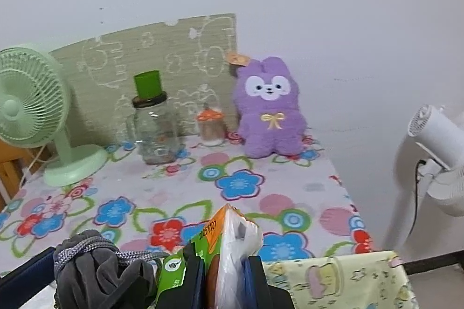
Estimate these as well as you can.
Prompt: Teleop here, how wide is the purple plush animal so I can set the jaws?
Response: 12 cm

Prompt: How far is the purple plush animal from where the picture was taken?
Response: 53 cm

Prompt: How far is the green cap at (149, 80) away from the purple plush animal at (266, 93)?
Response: 22 cm

